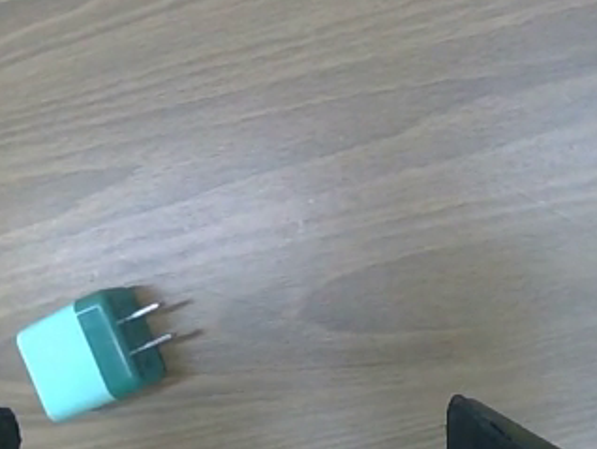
In which direction, right or left, would the teal USB charger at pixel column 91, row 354 travel across the frame if it were taken away from the middle?

Left.

In a list sorted by decreasing x-coordinate, would an object exactly at the image centre come after or before the teal USB charger?

Before.

